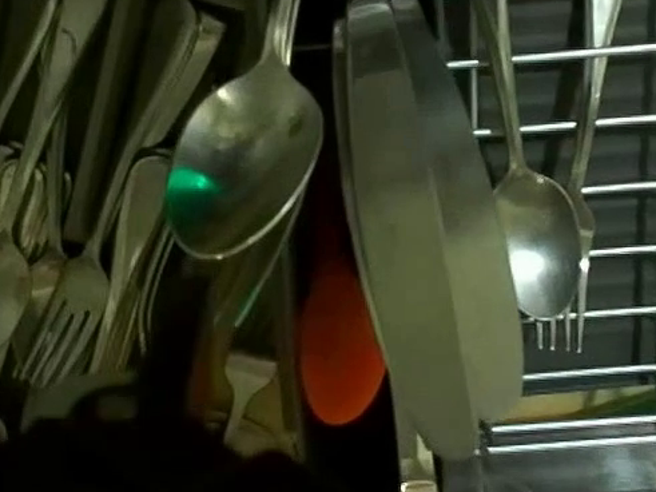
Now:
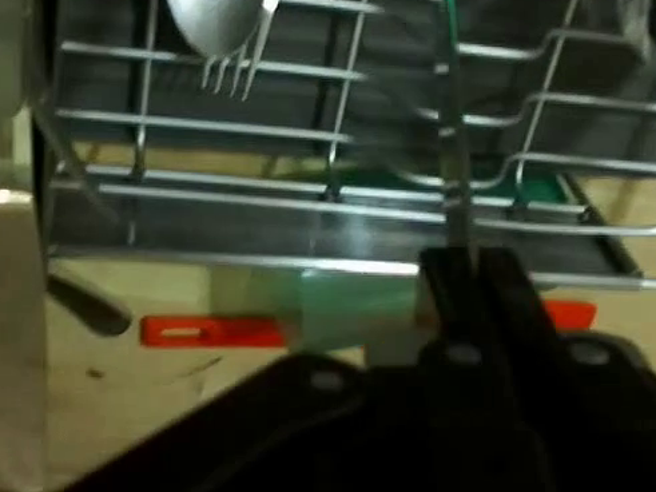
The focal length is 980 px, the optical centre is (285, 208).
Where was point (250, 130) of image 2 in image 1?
[577, 374]
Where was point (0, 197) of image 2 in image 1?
[406, 487]
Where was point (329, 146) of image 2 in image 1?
[655, 375]
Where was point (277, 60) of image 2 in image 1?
[596, 309]
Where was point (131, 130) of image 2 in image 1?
hidden
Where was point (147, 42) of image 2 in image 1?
hidden
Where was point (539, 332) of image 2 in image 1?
on the gripper
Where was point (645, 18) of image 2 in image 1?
out of view
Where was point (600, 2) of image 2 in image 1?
out of view
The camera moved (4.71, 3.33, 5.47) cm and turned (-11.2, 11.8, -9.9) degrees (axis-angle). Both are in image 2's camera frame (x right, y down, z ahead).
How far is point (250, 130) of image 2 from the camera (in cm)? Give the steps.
Same point in image 1: (577, 374)
Lens distortion: small
Without the rotation = (577, 374) rotated by (11.2, -11.8, 9.9) degrees = (350, 207)
Disparity in x = 350 - 250 = 100 px
Pixels from centre = 350 - 285 = 65 px
Depth = (focal length · move right - pixels from centre · move ahead) / disparity = (980 · 4.71 - 65 · 5.47) / 100 = (4615.8 - 355.55) / 100 = 4260.25 / 100 = 42.6 cm
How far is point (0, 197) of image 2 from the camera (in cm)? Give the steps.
Same point in image 1: (406, 487)
Lens distortion: small
Without the rotation = (406, 487) rotated by (11.2, -11.8, 9.9) degrees = (171, 287)
Disparity in x = 171 - 0 = 171 px
Pixels from centre = 171 - 285 = -114 px
Depth = (focal length · move right - pixels from centre · move ahead) / disparity = (980 · 4.71 - (-114) · 5.47) / 171 = (4615.8 - (-623.58)) / 171 = 5239.38 / 171 = 30.6 cm
